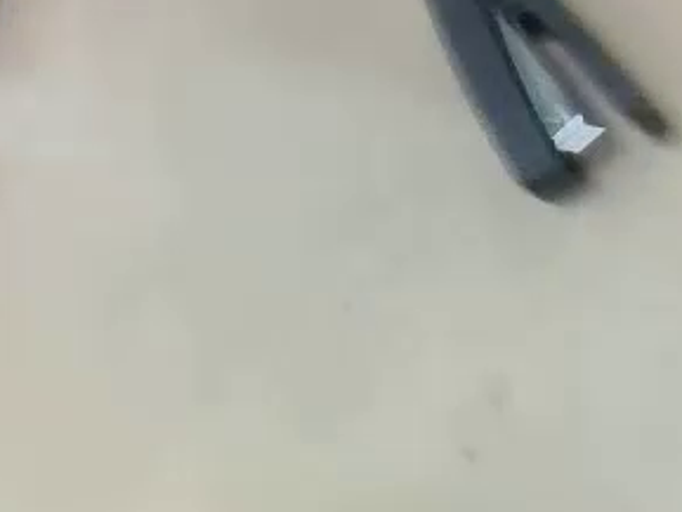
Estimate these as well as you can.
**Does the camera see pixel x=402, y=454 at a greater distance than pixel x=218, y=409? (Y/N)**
N

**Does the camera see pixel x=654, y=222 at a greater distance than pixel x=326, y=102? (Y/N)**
N

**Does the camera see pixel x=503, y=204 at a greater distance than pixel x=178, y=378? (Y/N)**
N

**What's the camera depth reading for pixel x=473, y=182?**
12.8 in

